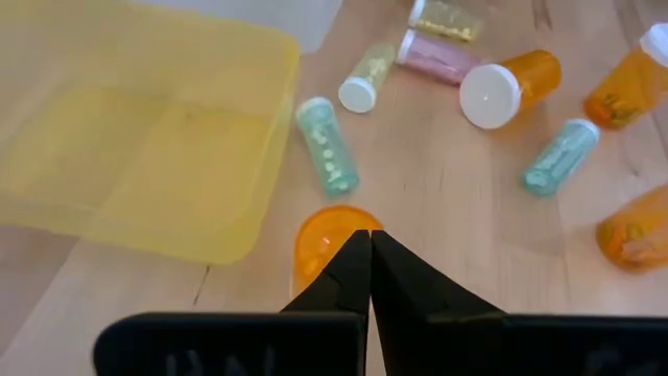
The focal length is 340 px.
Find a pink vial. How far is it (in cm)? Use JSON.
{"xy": [428, 55], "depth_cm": 28.2}
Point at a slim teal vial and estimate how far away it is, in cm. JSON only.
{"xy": [559, 161], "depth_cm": 24.0}
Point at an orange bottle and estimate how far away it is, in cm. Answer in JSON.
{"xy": [631, 234], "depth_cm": 20.5}
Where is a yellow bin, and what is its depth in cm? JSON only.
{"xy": [147, 89], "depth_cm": 24.3}
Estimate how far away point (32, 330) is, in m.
0.165
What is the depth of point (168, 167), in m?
0.220
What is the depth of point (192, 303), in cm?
18.0
